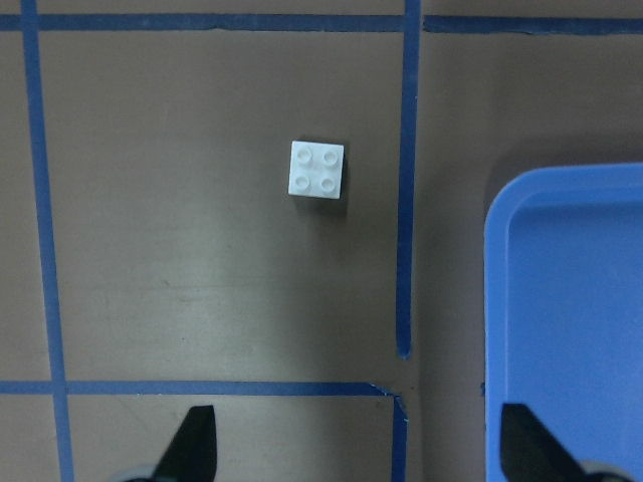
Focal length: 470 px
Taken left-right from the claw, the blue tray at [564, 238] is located 14.6 centimetres right.
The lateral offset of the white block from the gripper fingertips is 1.9 centimetres left.
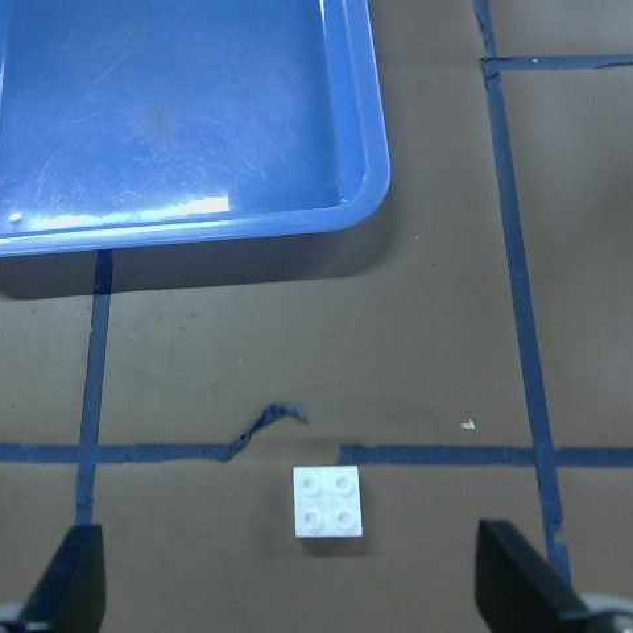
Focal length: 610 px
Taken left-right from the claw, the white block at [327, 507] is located 2.9 centimetres right.
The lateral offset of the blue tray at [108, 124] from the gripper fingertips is 9.8 centimetres left.
